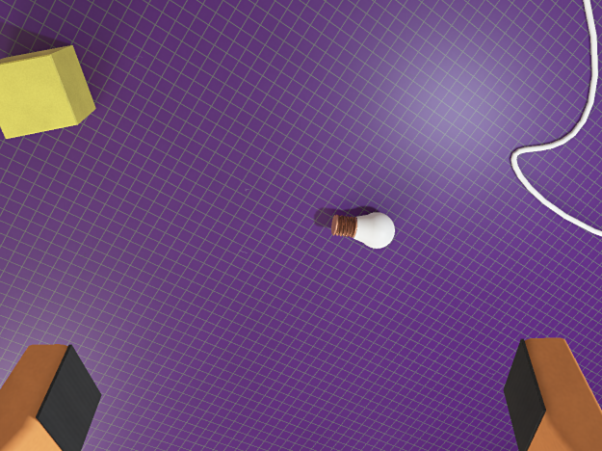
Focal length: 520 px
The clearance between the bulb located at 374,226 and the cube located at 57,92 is 186 mm.
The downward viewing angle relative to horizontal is 63°.
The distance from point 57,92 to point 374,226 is 231 mm.
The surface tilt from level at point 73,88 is 90°.
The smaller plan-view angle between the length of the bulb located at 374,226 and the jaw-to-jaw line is 13°.
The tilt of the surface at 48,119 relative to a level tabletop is 0°.
